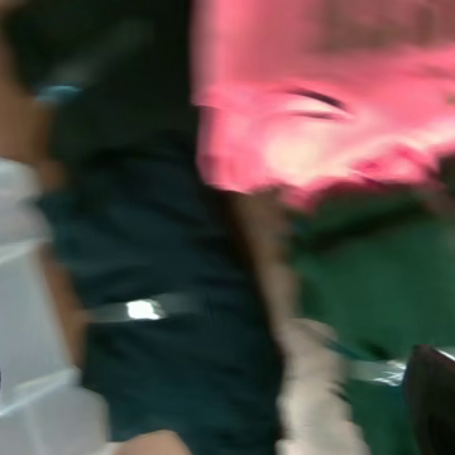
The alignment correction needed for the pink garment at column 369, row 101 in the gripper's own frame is 8.2 cm right and 4.3 cm up.
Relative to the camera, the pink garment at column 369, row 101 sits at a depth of 20.2 cm.
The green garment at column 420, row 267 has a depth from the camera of 19.5 cm.
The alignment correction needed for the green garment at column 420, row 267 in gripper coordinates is 10.4 cm right and 2.8 cm down.
